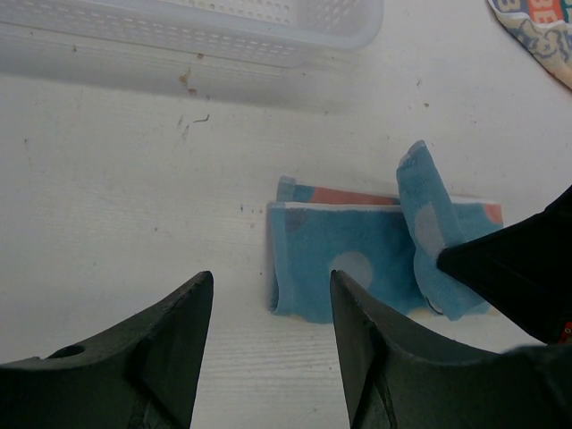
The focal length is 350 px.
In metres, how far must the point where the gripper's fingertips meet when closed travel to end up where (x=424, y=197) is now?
0.148

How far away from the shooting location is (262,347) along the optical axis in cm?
31.7

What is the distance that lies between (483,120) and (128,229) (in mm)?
419

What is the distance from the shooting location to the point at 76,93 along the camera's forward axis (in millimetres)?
294

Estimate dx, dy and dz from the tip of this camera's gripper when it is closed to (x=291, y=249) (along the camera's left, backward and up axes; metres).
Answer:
(-0.008, -0.183, -0.006)

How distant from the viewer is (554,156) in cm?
45.6

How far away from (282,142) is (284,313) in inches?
6.47

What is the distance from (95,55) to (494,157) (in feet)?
1.459

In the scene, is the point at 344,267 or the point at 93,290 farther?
the point at 344,267

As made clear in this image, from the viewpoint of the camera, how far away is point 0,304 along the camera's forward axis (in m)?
0.263

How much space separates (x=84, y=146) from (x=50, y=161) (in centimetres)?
2.8

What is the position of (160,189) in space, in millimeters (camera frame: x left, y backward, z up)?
(116, -306, 25)

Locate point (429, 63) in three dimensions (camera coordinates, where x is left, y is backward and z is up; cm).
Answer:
(-16.3, -41.0, 18.2)

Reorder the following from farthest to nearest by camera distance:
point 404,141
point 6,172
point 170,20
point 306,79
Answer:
point 404,141 > point 306,79 > point 6,172 > point 170,20

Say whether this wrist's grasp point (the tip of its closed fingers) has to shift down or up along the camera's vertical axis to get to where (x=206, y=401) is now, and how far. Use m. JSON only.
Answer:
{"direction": "down", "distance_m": 0.135}

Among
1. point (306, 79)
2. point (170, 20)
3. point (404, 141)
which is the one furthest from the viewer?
point (404, 141)

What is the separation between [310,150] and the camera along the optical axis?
35.2 centimetres

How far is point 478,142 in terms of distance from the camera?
41.9 centimetres

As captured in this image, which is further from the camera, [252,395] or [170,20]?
[252,395]

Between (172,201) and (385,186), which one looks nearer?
(172,201)

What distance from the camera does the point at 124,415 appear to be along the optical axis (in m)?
0.066

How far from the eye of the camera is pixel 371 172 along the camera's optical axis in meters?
0.370

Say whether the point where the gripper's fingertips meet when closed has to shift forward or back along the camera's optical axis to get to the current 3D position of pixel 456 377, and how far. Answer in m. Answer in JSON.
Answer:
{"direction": "back", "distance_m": 0.104}

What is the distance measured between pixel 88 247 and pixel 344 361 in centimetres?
25.1

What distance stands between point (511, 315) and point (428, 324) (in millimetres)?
195

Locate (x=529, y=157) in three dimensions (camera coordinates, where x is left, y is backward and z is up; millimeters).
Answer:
(-305, -442, 77)

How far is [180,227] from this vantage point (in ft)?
1.009
